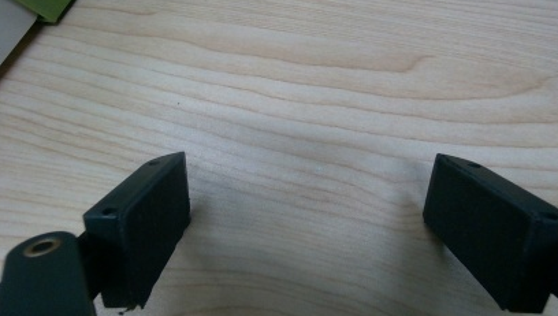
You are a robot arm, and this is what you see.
### distance from camera to the spot at (434, 277), in inches? Tell me briefly.
That's 3.6 inches.

### I need to know which is nearer the camera, the spot at (38, 227) or the spot at (241, 77). Tell me briefly.
Going with the spot at (38, 227).

### The spot at (495, 230) is how far from the camera, in inches? Tell me briefly.
It's about 2.6 inches away.

